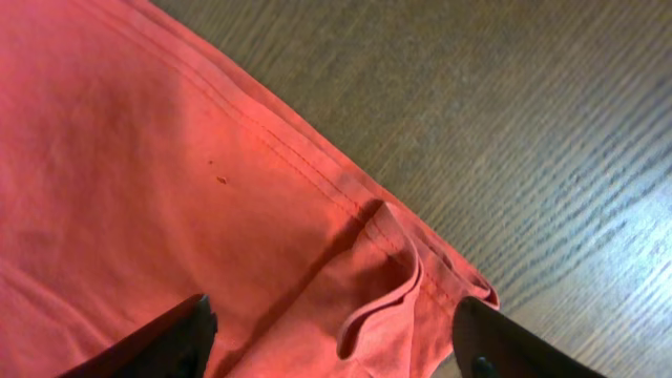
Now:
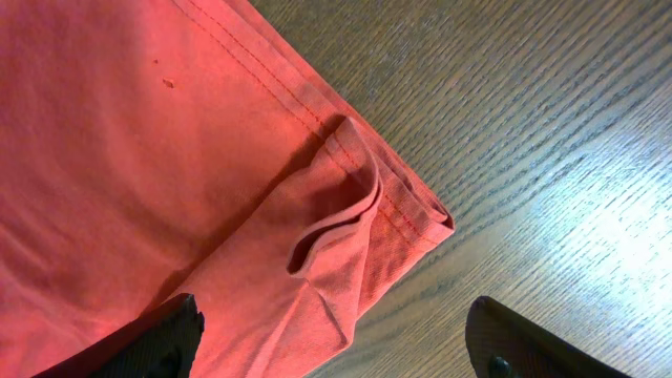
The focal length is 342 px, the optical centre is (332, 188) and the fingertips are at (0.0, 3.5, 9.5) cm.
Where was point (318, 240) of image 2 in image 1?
[365, 323]
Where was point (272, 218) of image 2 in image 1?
[319, 300]
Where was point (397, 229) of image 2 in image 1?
[441, 306]
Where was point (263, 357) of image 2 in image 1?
out of view
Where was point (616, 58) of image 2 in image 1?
[642, 126]
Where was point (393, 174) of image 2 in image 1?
[432, 253]
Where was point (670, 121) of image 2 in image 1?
out of view
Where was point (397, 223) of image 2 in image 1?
[440, 300]
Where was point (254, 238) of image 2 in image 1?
[303, 319]
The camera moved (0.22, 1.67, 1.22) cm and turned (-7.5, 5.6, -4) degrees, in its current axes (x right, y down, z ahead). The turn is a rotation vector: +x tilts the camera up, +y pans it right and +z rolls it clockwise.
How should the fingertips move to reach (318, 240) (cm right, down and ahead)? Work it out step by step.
Same point in image 1: (365, 323)
Lens distortion: small
With the camera's turn undone = (365, 323) rotated by (7.5, -5.6, 4) degrees = (323, 274)
Disparity in y = 274 - 240 = 34 px
Pixels from centre = 274 - 188 = 86 px
Depth = (focal length × move down - pixels from centre × move ahead) / disparity = (342 × 1.67 - 86 × 1.22) / 34 = (571.14 - 104.92) / 34 = 466.22 / 34 = 13.7 cm
Right of the camera = (x - centre x) × depth / focal length = (318 - 332) × 13.7 / 342 = -0.6 cm
Down from the camera = (y - centre y) × depth / focal length = (240 - 188) × 13.7 / 342 = 2.1 cm
Offset = (right, down, depth) - fingertips = (-0.6, 2.1, 13.7) - (0.0, 3.5, 9.5) = (-0.6, -1.4, 4.2) cm
Between the fingers? no
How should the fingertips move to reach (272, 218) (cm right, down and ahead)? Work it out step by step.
Same point in image 1: (319, 300)
Lens distortion: small
With the camera's turn undone = (319, 300) rotated by (7.5, -5.6, 4) degrees = (280, 251)
Disparity in y = 251 - 218 = 33 px
Pixels from centre = 251 - 188 = 63 px
Depth = (focal length × move down - pixels from centre × move ahead) / disparity = (342 × 1.67 - 63 × 1.22) / 33 = (571.14 - 76.86) / 33 = 494.28 / 33 = 15.0 cm
Right of the camera = (x - centre x) × depth / focal length = (272 - 332) × 15.0 / 342 = -2.6 cm
Down from the camera = (y - centre y) × depth / focal length = (218 - 188) × 15.0 / 342 = 1.3 cm
Offset = (right, down, depth) - fingertips = (-2.6, 1.3, 15.0) - (0.0, 3.5, 9.5) = (-2.6, -2.2, 5.5) cm
Between the fingers? no
